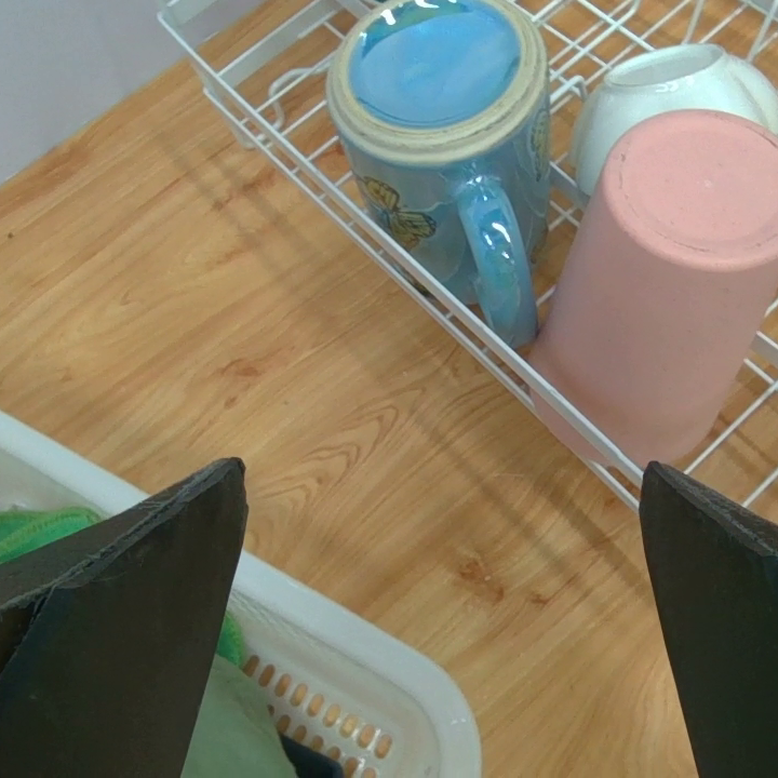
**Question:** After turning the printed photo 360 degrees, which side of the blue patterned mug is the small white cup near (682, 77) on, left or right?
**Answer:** right

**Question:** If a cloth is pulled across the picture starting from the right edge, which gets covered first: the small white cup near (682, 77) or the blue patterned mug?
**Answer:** the small white cup

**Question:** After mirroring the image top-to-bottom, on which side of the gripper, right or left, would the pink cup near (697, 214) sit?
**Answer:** right

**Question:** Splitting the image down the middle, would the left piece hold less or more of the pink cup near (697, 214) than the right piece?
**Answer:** less

